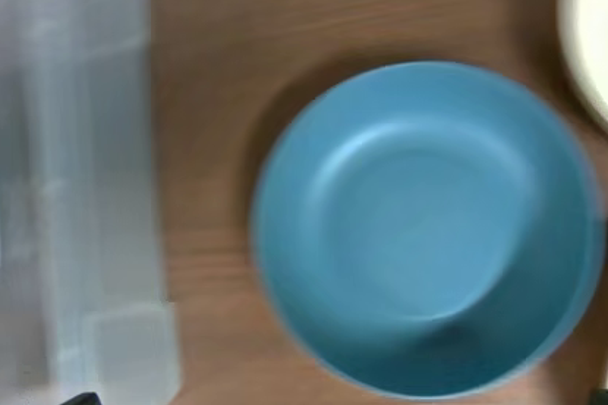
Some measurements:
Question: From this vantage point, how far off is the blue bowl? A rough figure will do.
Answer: 33cm

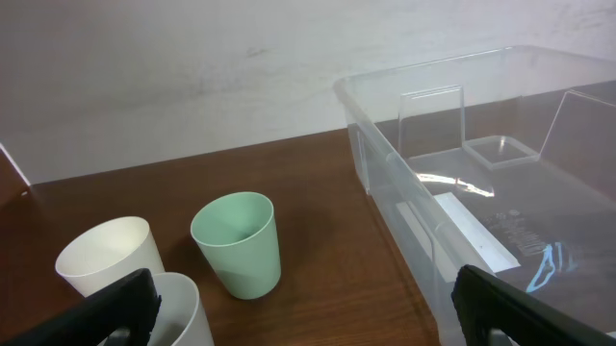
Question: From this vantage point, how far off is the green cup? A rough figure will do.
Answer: 33cm

